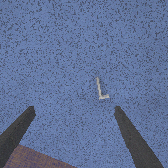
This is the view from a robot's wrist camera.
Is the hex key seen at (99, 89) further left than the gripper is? Nope
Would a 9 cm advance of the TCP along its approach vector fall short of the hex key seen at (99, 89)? Nope
